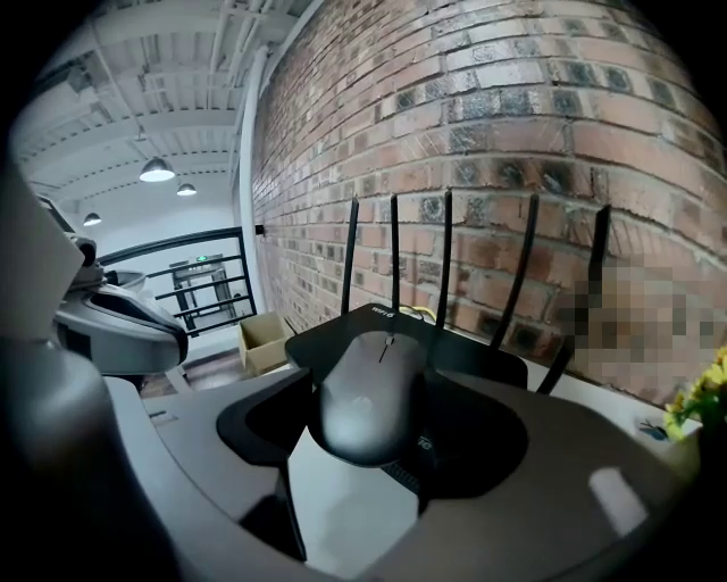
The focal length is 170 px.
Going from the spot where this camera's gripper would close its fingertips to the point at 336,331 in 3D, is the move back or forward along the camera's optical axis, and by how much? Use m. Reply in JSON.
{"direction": "forward", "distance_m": 0.114}

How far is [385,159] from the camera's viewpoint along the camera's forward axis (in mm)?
322

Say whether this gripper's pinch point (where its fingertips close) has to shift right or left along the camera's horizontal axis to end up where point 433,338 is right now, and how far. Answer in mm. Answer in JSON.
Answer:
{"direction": "right", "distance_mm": 93}

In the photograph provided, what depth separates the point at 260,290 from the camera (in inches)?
47.01

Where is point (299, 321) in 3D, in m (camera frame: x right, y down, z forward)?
(-0.405, 0.208, 0.998)

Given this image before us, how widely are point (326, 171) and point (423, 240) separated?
1.319ft

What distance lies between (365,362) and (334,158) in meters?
0.56

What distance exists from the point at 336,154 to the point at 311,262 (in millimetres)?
409

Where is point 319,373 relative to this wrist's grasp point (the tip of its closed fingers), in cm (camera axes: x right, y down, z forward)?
(-3.7, 3.1, 4.7)

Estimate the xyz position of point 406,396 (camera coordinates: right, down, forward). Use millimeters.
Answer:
(21, 56, 78)

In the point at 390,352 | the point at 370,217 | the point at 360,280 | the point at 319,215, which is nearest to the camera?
the point at 390,352

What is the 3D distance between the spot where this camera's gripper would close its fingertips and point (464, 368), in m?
0.12

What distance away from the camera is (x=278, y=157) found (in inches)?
30.81

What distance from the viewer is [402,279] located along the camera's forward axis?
36.7 centimetres

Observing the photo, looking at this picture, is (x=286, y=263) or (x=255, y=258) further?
(x=255, y=258)

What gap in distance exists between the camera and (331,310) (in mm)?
650

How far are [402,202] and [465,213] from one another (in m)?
0.13

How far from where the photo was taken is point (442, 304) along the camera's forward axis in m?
0.23

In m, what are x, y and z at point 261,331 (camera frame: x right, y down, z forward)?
(-0.799, 0.342, 1.183)

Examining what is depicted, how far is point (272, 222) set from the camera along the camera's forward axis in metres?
1.04

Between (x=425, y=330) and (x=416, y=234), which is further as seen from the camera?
(x=416, y=234)

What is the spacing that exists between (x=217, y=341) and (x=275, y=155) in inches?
64.84

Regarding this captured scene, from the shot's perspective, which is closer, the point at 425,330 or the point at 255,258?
the point at 425,330

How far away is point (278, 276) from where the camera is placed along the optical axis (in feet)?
3.74

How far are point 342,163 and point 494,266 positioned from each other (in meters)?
0.46

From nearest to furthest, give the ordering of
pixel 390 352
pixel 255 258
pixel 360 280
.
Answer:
pixel 390 352, pixel 360 280, pixel 255 258

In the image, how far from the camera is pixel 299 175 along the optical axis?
62.6cm
